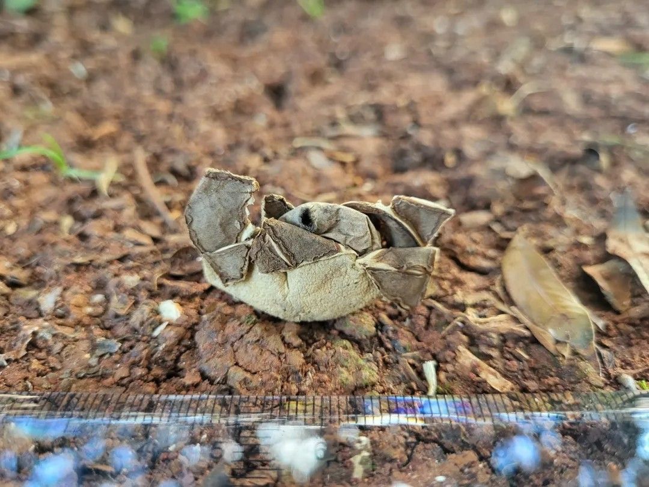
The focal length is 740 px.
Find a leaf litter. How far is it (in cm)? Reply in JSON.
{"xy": [547, 302], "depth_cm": 8.3}
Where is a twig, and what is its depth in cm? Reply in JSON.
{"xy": [151, 187], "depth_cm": 10.3}
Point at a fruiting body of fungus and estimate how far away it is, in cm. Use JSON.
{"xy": [313, 249], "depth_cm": 7.6}
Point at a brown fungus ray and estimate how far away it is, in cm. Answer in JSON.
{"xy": [219, 210], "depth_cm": 7.6}
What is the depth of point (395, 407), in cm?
7.3
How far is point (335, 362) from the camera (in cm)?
7.8
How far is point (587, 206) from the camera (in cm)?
9.9
